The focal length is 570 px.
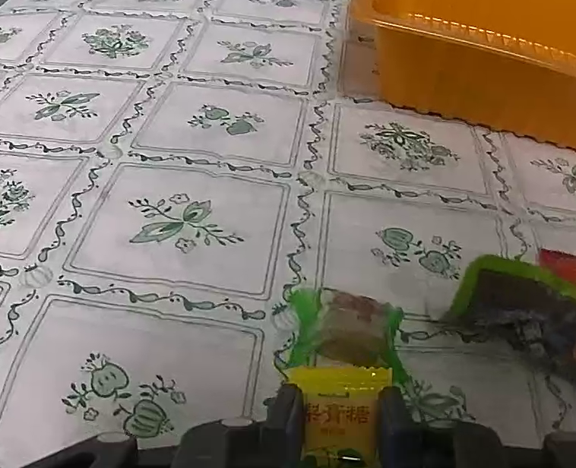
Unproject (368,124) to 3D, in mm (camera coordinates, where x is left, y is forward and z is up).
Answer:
(-45, 317, 62)

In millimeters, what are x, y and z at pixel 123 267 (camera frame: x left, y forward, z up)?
(65, 219, -13)

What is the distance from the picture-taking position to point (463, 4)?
43.1cm

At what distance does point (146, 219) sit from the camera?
0.241 meters

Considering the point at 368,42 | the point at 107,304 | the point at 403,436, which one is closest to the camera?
the point at 403,436

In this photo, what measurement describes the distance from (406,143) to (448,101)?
0.042 metres

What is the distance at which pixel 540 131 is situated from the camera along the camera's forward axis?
31.6 centimetres

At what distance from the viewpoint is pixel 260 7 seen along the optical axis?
0.428 meters

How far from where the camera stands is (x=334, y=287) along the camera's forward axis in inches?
8.65

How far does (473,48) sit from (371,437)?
22.1cm

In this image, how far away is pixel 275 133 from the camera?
0.982 feet

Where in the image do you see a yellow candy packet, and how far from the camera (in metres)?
(340, 437), 0.135 metres

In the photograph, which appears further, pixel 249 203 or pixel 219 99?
pixel 219 99

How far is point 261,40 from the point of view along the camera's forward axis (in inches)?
15.14

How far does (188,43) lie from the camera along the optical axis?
37.3 centimetres

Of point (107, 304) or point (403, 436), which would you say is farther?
point (107, 304)

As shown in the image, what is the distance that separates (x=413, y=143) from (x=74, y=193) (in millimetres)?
180

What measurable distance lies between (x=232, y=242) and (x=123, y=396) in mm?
83

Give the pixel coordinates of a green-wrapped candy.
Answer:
(346,327)
